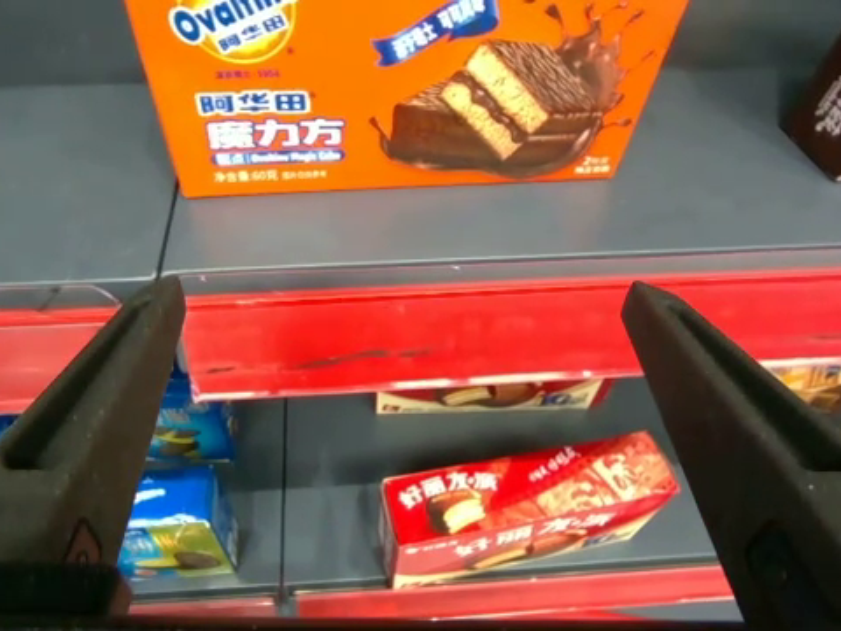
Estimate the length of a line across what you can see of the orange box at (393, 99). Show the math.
Real size ~ 17.2 cm
Endpoints: (155, 99), (645, 99)
Size in pixels = 645 - 155 = 490 px
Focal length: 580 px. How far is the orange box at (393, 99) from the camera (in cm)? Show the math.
Distance = focal length * real size / size in pixels = 580 * 17.2 / 490 = 20.4 cm
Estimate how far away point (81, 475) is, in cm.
7.6
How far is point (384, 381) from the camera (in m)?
0.21
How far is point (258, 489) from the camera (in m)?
0.55
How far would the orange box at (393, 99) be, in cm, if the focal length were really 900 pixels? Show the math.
Distance = focal length * real size / size in pixels = 900 * 17.2 / 490 = 31.6 cm
